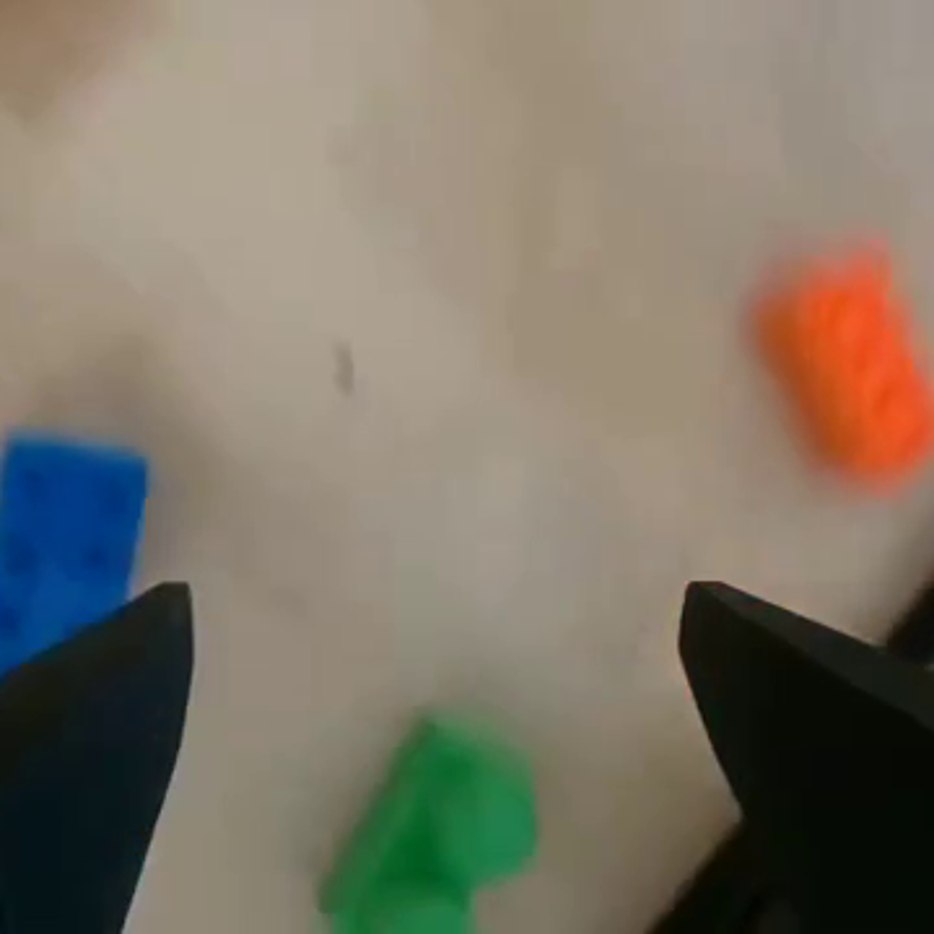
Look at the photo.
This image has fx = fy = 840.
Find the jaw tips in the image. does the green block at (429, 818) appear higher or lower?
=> Lower.
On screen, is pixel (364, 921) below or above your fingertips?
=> Below.
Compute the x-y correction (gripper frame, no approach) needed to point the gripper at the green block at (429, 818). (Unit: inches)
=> Right by 0.3 inches; down by 4.1 inches.
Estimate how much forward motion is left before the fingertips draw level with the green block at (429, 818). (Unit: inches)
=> 3.0 inches.
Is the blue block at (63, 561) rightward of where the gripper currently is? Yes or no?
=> No.
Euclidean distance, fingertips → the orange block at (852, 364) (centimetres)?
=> 18.8 centimetres.
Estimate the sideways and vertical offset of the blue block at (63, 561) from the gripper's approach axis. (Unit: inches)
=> Left by 3.0 inches; down by 1.2 inches.
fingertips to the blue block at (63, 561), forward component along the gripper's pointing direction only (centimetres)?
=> 7.4 centimetres.
